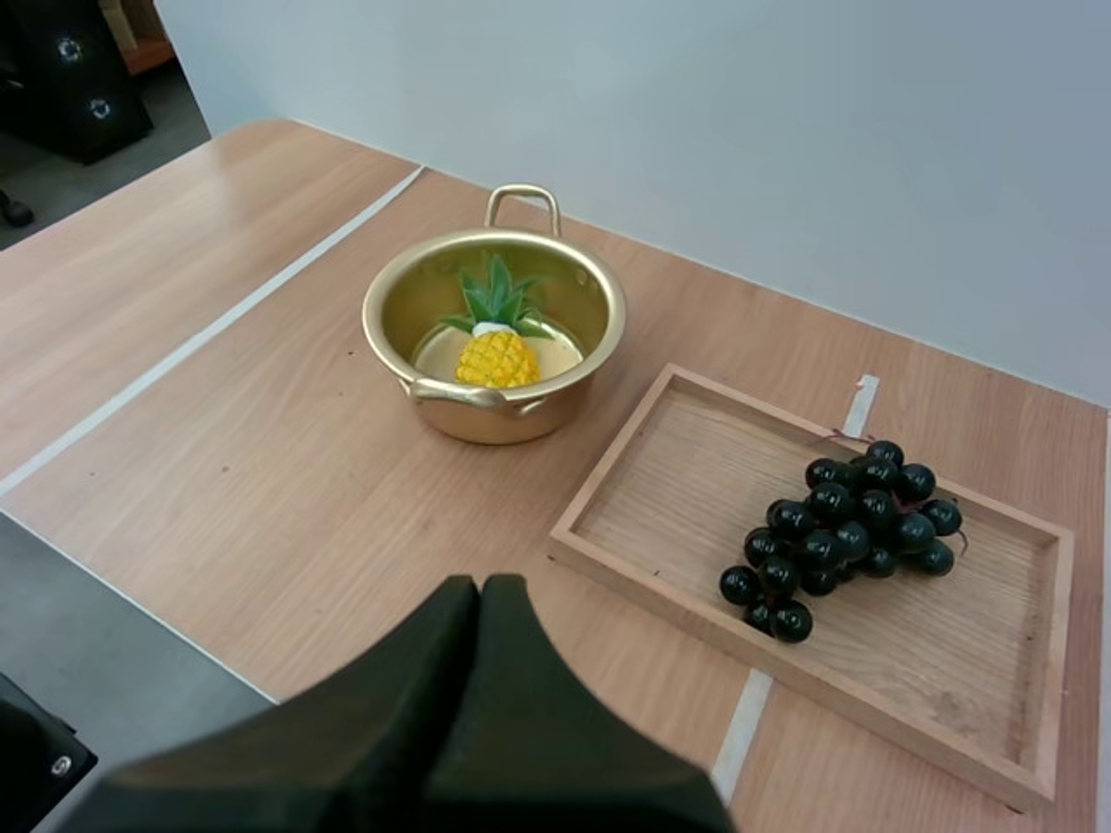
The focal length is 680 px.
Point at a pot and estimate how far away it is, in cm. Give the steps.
Position in the image: (580, 295)
Edges: (439, 236), (569, 419)
Apparent span = √((569 - 439)² + (419 - 236)²) = 224 px
Physical span ≈ 15.9 cm
Depth = focal length · physical span / apparent span = 680 · 15.9 / 224 = 48.3 cm
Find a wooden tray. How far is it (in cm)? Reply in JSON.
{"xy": [946, 663], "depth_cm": 34.8}
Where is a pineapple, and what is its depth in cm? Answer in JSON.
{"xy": [495, 360], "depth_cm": 41.2}
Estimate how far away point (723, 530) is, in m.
0.396
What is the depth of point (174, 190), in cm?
61.7
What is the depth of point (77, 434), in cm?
43.7
